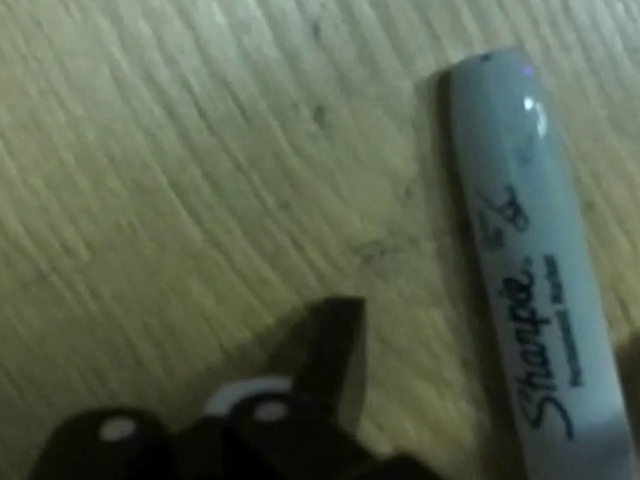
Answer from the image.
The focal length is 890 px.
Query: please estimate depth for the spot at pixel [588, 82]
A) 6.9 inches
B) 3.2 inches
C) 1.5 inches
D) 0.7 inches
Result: A)
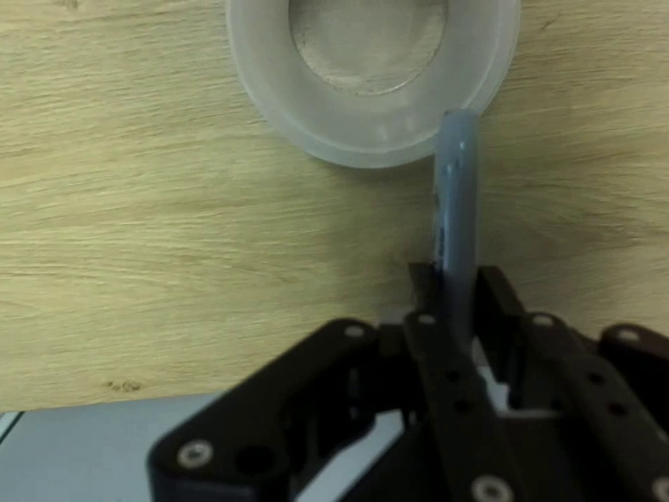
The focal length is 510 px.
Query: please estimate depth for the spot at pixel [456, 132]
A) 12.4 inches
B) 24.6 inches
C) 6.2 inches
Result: C)
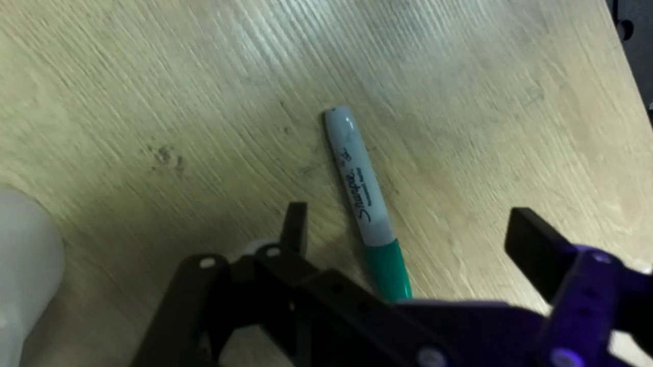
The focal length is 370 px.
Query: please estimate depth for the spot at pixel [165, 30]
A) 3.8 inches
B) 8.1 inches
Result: B)
